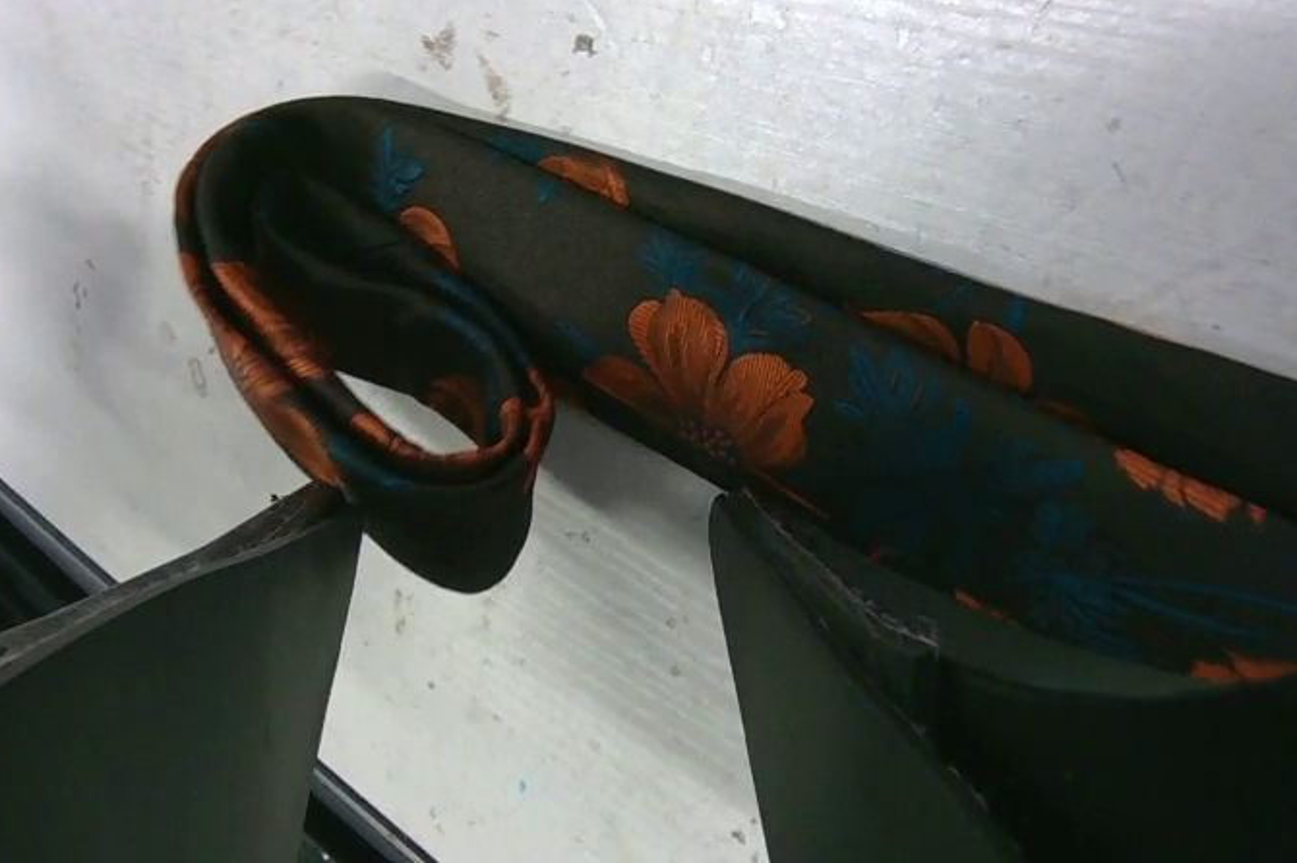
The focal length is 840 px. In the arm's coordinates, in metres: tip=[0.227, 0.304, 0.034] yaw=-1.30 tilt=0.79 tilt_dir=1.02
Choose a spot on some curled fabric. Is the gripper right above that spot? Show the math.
Curled fabric: pixel (1104, 480)
Spot straight below the gripper: (530, 500)
Gap right in the image ≈ 0.083 m
Gap up in the image ≈ 0.018 m
Image right, in the arm's axes = (cos(yaw), sin(yaw)) = (cos(-1.30), sin(-1.30)) = (0.267, -0.964)
Image up, in the arm's axes = (-sin(yaw), cos(yaw)) = (0.964, 0.267)
Move = gap right · image right + gap up · image up = 0.083 · (0.267, -0.964) + 0.018 · (0.964, 0.267) = (0.040, -0.075) m
New position = tip + move = (0.227, 0.304) + (0.040, -0.075) = (0.267, 0.229) m
Distance to move = √(0.040² + (-0.075)²) = 0.085 m
Lined up (within 0.02 m)? 0.085 ≥ 0.02, so no
